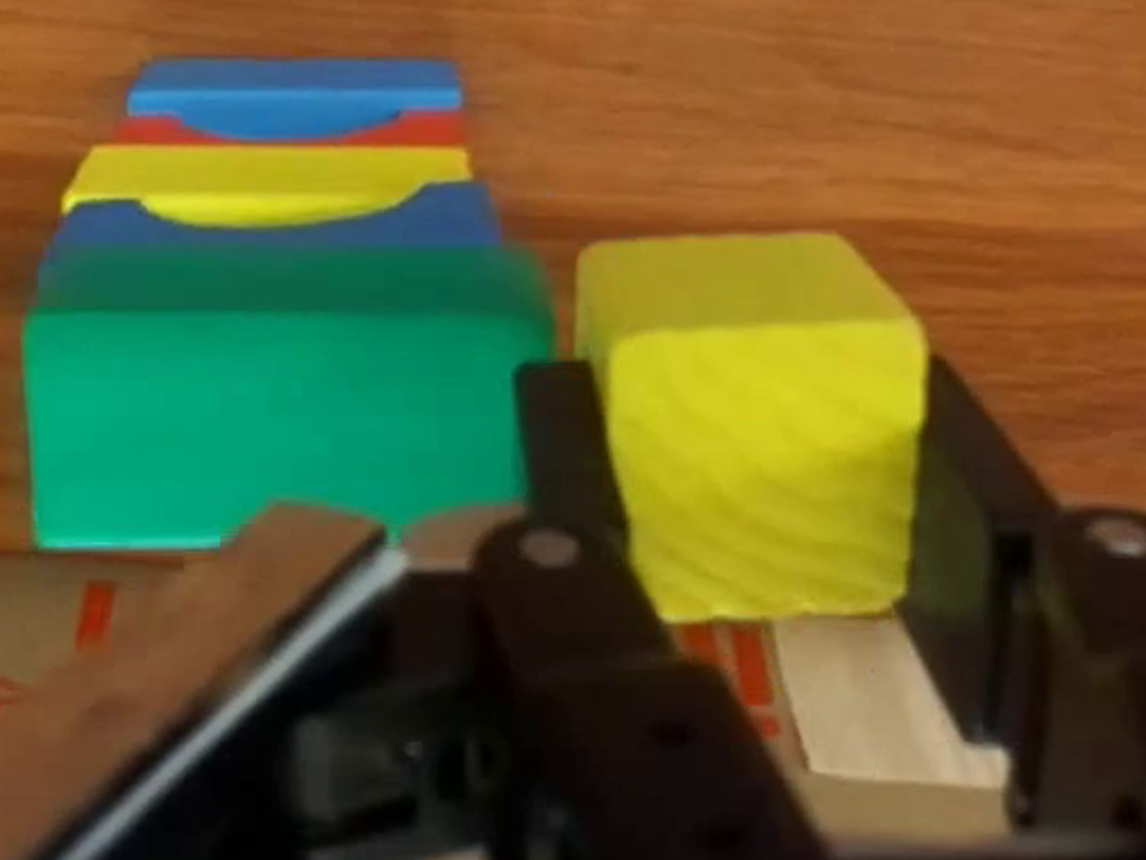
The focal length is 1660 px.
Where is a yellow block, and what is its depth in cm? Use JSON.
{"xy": [752, 336], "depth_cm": 15.5}
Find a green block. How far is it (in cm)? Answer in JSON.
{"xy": [248, 382], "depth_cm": 18.9}
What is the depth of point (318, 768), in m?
0.115
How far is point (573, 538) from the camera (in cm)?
12.8
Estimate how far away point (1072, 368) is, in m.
0.354
